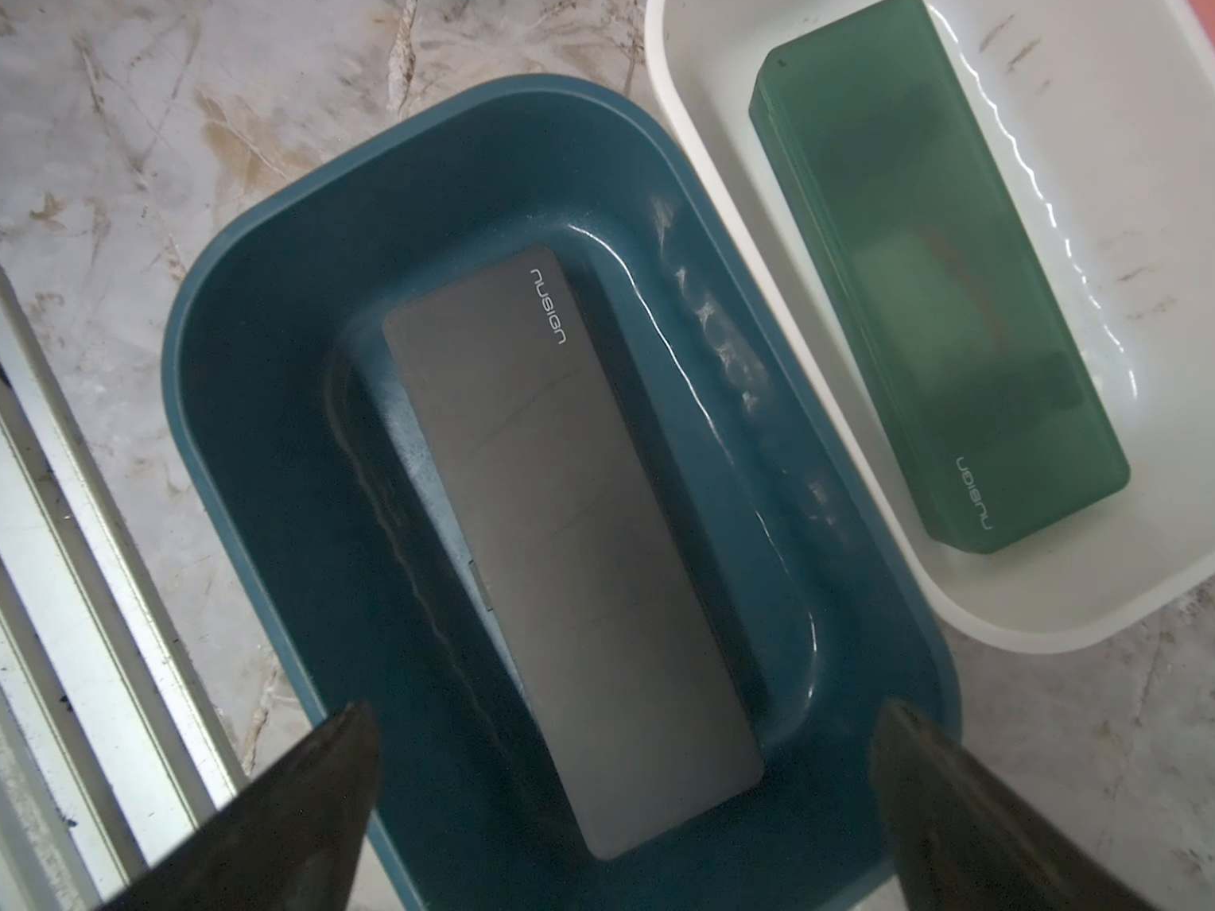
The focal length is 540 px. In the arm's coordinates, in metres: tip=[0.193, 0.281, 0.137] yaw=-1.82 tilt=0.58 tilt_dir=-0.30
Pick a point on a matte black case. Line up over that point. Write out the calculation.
Matte black case: pixel (580, 552)
Where the gripper would land: (620, 615)
Error right in the picture ~ -0.015 m
Error up in the picture ~ 0.021 m
Picture right, in the arm's axes = (cos(yaw), sin(yaw)) = (cos(-1.82), sin(-1.82)) = (-0.247, -0.969)
Picture up, in the arm's axes = (-sin(yaw), cos(yaw)) = (0.969, -0.247)
Move = error right * picture right + error up * picture up = -0.015 * (-0.247, -0.969) + 0.021 * (0.969, -0.247) = (0.024, 0.009) m
New position = tip + move = (0.193, 0.281) + (0.024, 0.009) = (0.217, 0.290) m
Length of the move = sqrt(0.024**2 + 0.009**2) = 0.026 m
Lined up already (within 0.02 m)? 0.026 >= 0.02, so no
